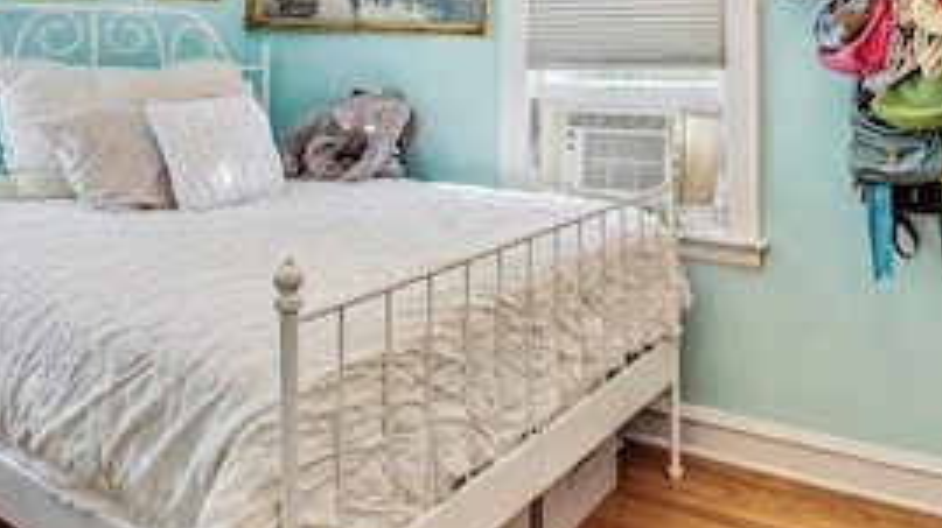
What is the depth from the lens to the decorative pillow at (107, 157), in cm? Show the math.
Opposite edges: (41, 124), (174, 206)
Physical size across the view ≈ 45.9 cm
Apparent size = √((174 − 41)² + (206 − 124)²) = 156 px
Focal length ≈ 910 px
Depth = focal length × physical size / apparent size = 910 × 45.9 / 156 = 267.8 cm
